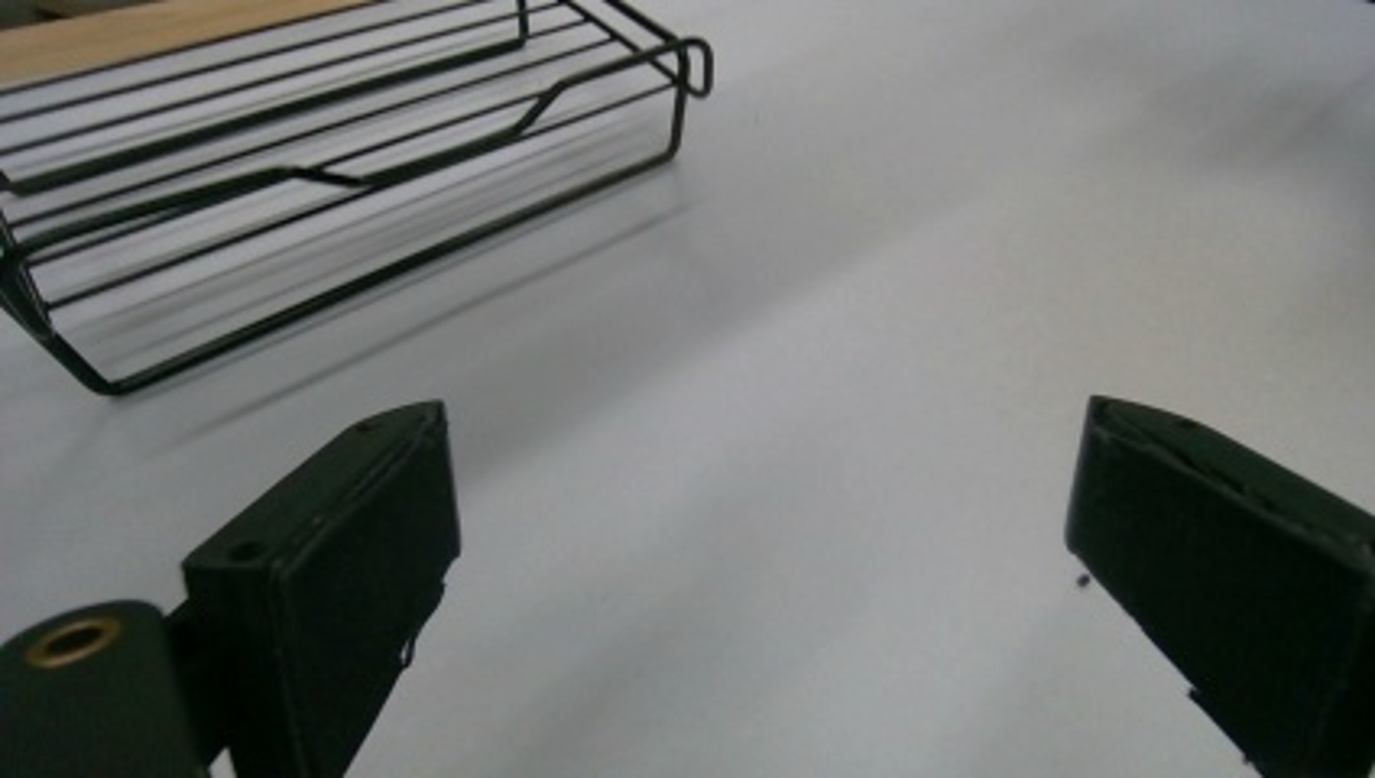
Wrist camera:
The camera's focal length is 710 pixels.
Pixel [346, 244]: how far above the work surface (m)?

0.000 m

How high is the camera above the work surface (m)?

0.160 m

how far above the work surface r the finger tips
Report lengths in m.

0.067 m

